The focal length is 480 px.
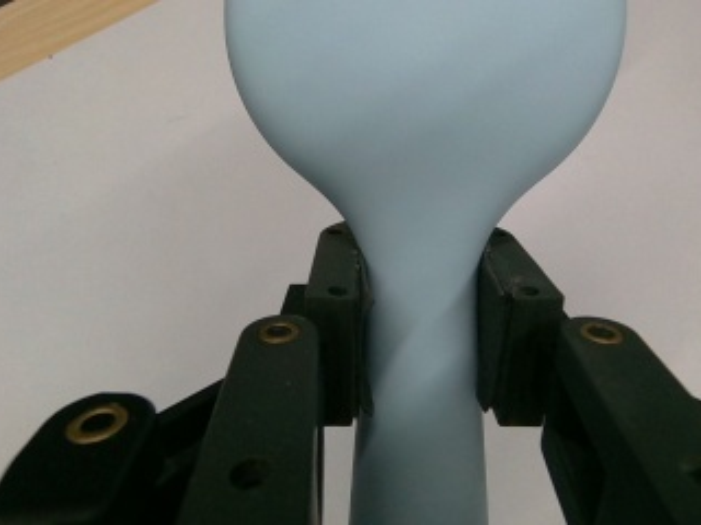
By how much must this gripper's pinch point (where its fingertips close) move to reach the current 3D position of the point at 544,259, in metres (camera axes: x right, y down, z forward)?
(0.088, -0.004, 0.139)

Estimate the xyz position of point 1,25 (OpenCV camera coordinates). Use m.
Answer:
(-0.260, -0.178, 0.371)

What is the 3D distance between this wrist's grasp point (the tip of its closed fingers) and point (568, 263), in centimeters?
17.0

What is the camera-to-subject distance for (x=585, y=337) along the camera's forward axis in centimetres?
7.1

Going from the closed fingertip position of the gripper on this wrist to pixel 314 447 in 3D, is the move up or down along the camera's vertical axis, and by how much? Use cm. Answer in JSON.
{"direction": "down", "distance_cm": 1.9}

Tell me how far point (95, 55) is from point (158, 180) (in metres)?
0.115

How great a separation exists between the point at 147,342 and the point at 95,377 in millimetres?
29

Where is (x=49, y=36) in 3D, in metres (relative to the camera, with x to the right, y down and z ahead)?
(-0.222, -0.168, 0.364)

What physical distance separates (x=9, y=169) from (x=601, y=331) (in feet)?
1.089

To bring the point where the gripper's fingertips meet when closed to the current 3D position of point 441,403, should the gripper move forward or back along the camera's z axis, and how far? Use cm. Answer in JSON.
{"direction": "back", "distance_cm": 1.9}

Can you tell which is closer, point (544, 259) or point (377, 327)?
point (377, 327)

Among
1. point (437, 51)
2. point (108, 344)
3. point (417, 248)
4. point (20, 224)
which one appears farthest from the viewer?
point (20, 224)

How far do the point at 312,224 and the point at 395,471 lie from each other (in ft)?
0.621

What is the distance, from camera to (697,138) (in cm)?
27.4

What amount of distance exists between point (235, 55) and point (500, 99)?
0.045 metres

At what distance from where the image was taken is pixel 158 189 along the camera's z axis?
0.281 metres

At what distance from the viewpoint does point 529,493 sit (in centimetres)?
20.6

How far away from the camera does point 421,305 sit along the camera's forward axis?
0.094 metres

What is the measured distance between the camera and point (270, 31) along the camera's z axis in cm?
7.8

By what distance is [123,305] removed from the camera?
0.254 metres

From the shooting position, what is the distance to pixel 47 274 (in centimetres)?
26.3

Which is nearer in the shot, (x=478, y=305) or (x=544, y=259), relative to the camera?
(x=478, y=305)

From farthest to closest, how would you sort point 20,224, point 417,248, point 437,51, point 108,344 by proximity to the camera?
point 20,224 → point 108,344 → point 417,248 → point 437,51

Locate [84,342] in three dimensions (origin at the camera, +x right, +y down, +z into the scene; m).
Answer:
(-0.133, 0.040, 0.247)

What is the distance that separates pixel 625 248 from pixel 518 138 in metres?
0.210

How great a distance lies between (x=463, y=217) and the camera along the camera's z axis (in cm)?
9.0

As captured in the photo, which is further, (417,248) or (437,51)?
(417,248)
